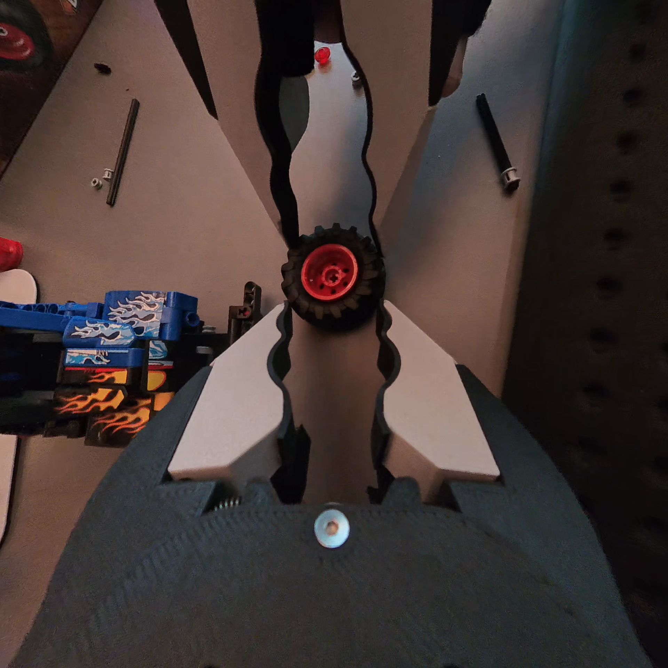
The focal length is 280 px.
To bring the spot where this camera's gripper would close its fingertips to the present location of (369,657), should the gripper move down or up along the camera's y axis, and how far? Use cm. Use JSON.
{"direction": "down", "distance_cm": 5.8}

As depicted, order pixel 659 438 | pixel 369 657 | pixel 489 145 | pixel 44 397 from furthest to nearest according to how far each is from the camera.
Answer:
pixel 489 145, pixel 44 397, pixel 659 438, pixel 369 657

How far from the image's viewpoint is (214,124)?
21.3 centimetres

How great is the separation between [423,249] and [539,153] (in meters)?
0.08

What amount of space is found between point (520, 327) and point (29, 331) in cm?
23.8

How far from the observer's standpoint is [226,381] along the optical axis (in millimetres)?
86

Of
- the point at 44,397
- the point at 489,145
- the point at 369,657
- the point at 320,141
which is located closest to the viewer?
the point at 369,657

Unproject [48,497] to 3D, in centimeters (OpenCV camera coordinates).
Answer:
(-20.3, 11.6, 19.9)

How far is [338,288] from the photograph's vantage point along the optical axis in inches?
5.74

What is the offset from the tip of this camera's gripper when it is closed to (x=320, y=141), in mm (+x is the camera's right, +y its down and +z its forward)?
(-9, -113, 35)

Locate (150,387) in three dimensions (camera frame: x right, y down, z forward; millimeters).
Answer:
(-81, 24, 123)

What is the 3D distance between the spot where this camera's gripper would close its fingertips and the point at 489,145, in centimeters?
12.6

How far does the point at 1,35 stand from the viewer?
23.5 centimetres

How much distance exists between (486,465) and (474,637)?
31 mm

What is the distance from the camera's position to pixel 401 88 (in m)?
0.09

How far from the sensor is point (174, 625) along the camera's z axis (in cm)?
3.9

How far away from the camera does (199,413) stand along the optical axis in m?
0.07

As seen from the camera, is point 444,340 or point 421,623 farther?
point 444,340

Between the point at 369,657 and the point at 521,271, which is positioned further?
the point at 521,271

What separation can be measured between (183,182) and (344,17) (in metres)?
0.18

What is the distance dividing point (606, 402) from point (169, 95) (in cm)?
35.1

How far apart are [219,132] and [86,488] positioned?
0.27m

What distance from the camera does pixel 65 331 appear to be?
12.9 centimetres

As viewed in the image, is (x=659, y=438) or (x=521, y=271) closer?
(x=659, y=438)

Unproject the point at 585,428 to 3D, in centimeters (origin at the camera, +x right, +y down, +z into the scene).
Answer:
(9.9, 3.7, 11.1)

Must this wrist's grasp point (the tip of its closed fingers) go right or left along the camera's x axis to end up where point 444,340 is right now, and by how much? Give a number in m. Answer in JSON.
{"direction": "right", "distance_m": 0.058}

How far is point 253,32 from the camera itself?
8.9 cm
